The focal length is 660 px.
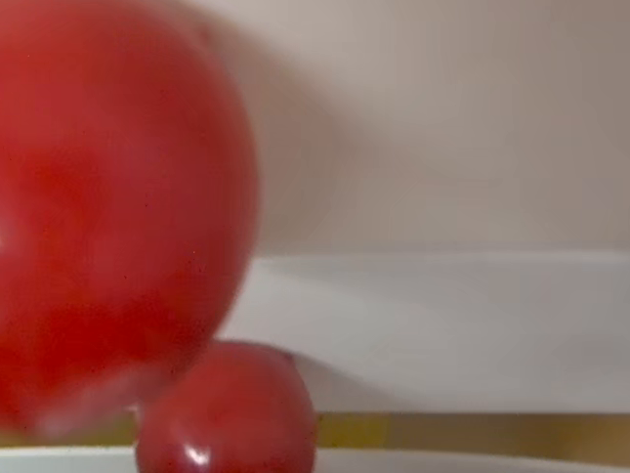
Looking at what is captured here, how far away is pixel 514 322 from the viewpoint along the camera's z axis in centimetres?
10.0

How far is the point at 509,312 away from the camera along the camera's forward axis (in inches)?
3.79

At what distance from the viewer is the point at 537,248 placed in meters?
0.081

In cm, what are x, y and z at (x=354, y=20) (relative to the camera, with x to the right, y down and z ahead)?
(0.3, -1.6, 5.1)

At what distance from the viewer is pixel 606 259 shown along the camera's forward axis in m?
0.082

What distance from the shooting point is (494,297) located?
0.092 m

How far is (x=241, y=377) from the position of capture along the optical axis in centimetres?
10.4

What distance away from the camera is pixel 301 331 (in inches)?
4.19

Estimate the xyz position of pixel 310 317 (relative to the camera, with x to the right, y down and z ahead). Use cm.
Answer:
(-0.1, 1.1, 10.1)

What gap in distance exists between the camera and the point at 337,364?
0.387 ft

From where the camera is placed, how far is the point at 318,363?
0.388 ft

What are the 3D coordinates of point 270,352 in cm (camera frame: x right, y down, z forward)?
(-0.8, 1.7, 11.0)
